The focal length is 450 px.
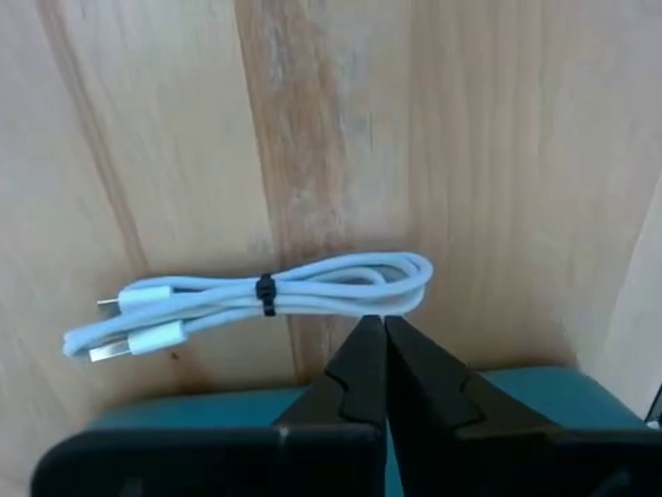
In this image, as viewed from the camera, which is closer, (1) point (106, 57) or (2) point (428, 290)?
(1) point (106, 57)

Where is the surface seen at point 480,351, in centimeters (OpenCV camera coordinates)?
(7.0, 4.8, 20.8)

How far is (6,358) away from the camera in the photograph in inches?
6.80

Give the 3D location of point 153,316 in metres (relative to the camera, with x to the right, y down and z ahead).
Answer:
(-0.058, 0.022, 0.146)

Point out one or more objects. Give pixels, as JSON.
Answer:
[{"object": "white USB cable", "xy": [251, 296]}]

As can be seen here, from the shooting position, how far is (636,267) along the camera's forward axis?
0.627ft

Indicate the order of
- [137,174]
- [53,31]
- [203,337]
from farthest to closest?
1. [203,337]
2. [137,174]
3. [53,31]

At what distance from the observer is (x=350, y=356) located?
8.1cm

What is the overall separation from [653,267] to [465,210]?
0.100 m

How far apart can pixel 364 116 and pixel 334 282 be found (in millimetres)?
56

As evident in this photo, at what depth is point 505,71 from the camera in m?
0.136

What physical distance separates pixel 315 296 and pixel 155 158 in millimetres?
67

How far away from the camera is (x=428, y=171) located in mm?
152

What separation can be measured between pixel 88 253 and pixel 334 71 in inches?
3.98

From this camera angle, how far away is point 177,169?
0.140 metres

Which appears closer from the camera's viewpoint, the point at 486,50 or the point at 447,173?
the point at 486,50

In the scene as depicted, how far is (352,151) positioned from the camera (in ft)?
0.474

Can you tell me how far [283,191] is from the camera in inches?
5.87
